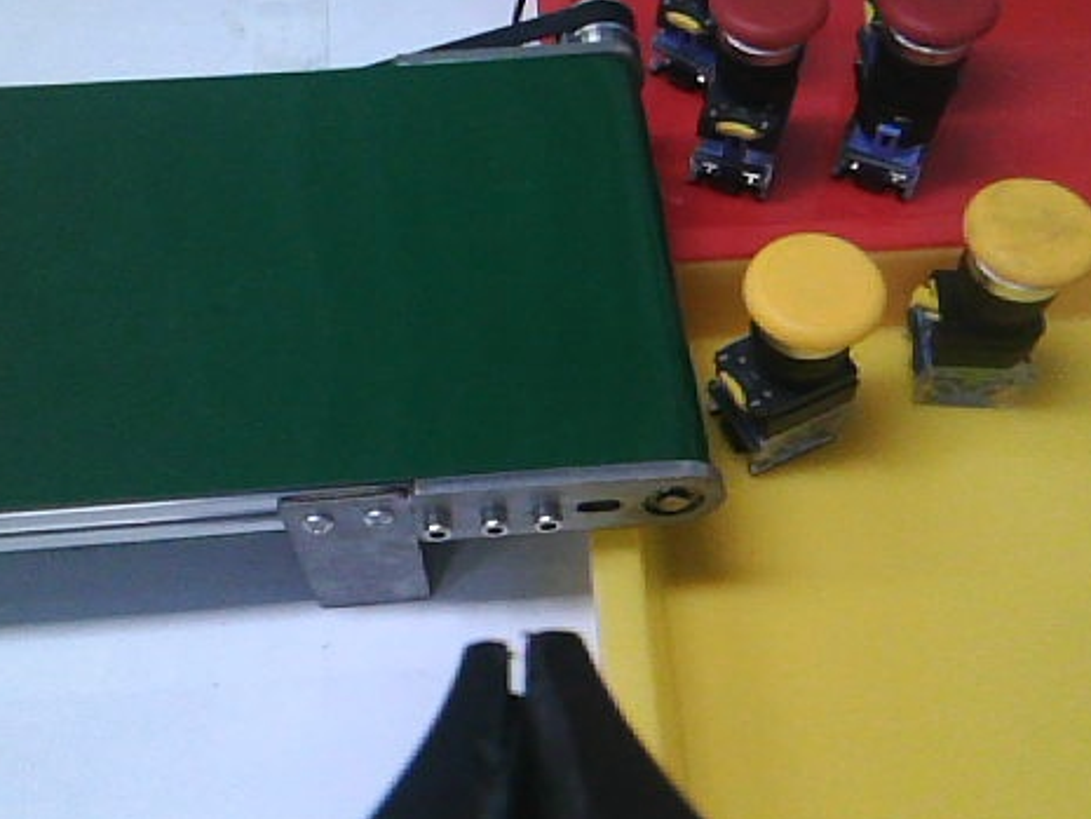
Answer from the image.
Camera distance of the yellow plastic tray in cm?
33.5cm.
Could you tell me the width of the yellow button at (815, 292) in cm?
3.6cm.
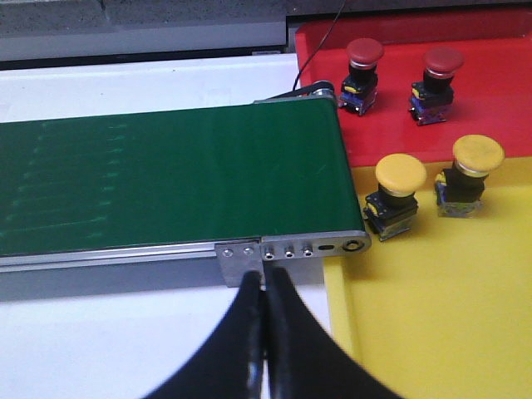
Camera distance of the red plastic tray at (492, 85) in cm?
48.7cm.
